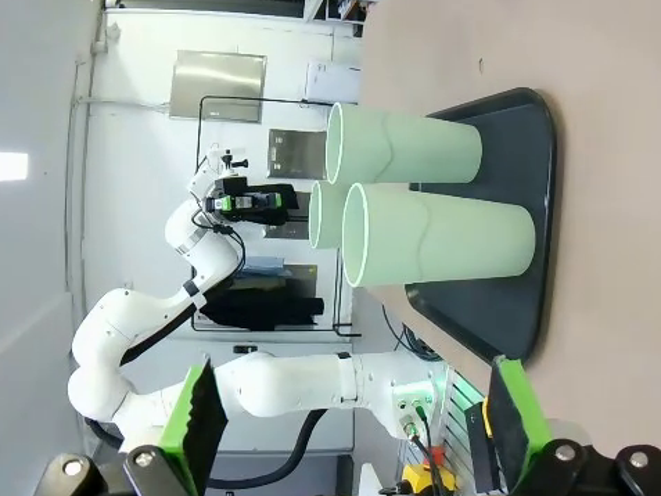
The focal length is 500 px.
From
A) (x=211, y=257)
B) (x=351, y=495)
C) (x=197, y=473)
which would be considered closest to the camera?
(x=197, y=473)

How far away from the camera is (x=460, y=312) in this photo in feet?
1.836

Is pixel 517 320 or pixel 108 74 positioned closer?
pixel 517 320

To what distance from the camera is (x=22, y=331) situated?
3158 mm

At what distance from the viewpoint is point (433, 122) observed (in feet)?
1.687

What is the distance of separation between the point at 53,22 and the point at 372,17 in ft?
10.964

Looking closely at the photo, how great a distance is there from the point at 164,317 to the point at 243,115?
335.4 centimetres

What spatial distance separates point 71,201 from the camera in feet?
12.772

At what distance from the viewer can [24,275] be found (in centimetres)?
318.8

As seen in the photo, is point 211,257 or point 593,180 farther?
point 211,257

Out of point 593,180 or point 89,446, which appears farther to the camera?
point 89,446

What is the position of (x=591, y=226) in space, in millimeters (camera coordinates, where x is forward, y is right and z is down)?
(346, 197, -15)

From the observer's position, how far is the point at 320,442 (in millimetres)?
4532

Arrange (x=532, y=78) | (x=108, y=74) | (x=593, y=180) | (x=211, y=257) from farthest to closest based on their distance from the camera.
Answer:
(x=108, y=74)
(x=211, y=257)
(x=532, y=78)
(x=593, y=180)

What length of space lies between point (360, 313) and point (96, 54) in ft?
10.710

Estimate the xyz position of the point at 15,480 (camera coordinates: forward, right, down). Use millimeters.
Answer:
(2826, -2247, 1659)

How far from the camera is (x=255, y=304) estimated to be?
419.4cm

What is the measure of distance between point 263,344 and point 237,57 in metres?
2.495

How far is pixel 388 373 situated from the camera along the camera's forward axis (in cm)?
94.9

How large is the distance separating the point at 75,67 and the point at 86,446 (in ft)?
11.630

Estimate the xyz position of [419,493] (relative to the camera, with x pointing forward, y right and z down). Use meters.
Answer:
(0.842, 0.160, 0.454)

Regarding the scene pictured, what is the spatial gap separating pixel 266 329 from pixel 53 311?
5.967 feet

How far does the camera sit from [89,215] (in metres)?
4.100
